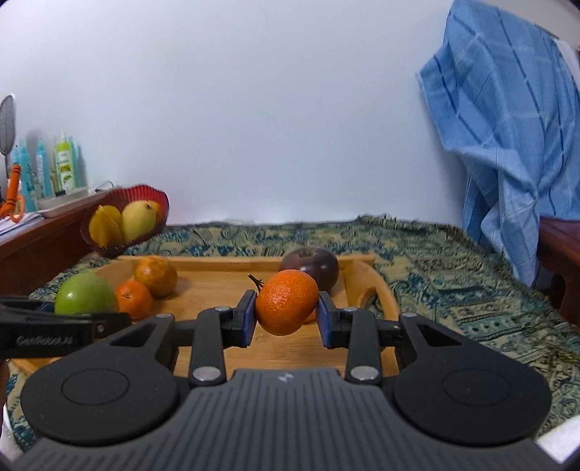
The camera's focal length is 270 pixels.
- Find the depth of the small orange tangerine seen at 286,306. (in cm) Round it. It may not be in the frame, in which case answer 'absent'.
- 12 centimeters
